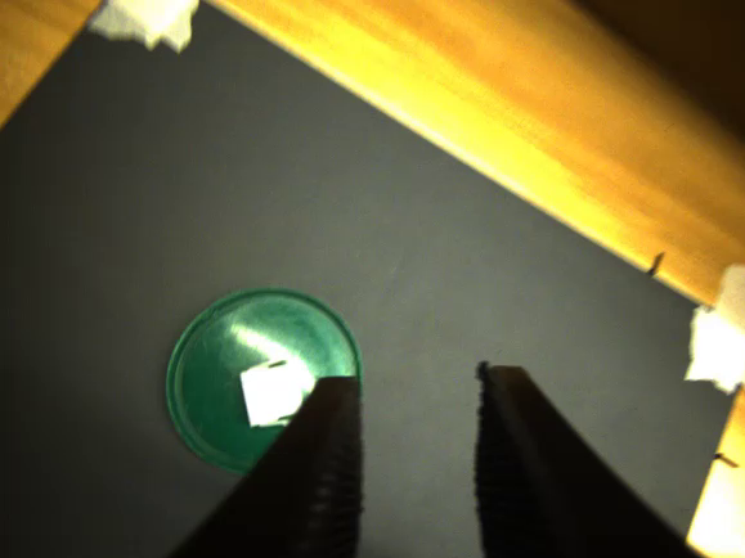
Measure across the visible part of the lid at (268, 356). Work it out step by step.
Actual size ≈ 6.7 cm
Edge pixels: (177, 430), (327, 309)
Size in the image = √((327 − 177)² + (430 − 309)²) = 193 px
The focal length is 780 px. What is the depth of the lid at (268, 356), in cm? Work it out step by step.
Depth = focal length × actual size ÷ size in the image = 780 × 6.7 ÷ 193 = 27.1 cm
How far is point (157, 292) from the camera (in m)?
0.28
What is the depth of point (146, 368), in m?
0.27
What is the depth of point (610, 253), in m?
0.31
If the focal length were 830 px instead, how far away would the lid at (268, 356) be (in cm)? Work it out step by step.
Depth = focal length × actual size ÷ size in the image = 830 × 6.7 ÷ 193 = 28.8 cm
